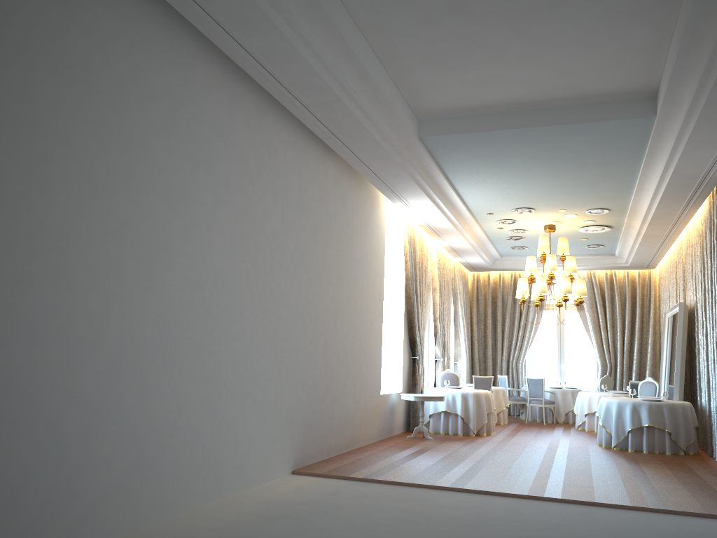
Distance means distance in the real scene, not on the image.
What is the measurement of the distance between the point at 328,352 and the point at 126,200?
4316 mm

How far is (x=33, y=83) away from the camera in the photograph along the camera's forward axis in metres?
3.95

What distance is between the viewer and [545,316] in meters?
24.0

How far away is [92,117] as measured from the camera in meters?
4.41

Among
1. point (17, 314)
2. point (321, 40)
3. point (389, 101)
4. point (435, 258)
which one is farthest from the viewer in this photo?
point (435, 258)

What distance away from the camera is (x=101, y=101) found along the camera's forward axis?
14.8 feet

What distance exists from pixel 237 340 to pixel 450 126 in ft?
13.4

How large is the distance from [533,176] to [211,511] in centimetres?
701

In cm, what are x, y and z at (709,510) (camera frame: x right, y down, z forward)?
(344, 236, 607)

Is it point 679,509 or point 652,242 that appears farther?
point 652,242

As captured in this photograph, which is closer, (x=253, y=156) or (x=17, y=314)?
(x=17, y=314)

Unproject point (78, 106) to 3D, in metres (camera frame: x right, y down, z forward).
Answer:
(-1.94, -1.12, 4.30)

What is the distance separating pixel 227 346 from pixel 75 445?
2.00m

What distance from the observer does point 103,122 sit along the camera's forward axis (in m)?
4.52

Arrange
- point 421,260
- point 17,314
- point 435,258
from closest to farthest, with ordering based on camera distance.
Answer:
1. point 17,314
2. point 421,260
3. point 435,258

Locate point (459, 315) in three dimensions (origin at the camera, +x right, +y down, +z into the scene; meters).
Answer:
(2.71, 1.25, 16.64)

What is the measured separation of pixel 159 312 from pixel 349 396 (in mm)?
4680

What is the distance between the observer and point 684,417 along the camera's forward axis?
1043 cm

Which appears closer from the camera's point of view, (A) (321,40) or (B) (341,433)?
(A) (321,40)

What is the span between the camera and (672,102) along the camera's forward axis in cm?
686

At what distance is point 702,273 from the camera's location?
10632 millimetres

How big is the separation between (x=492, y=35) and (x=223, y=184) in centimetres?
304

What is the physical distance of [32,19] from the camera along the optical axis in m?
3.94
